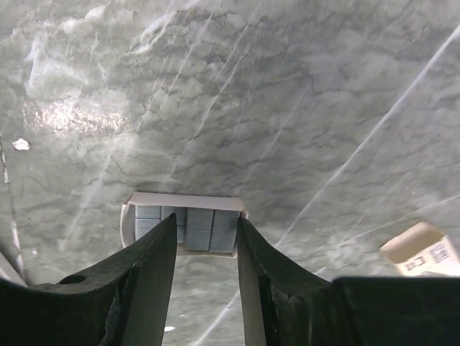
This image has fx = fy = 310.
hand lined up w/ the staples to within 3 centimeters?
Yep
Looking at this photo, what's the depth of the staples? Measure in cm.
Roughly 16.0 centimeters.
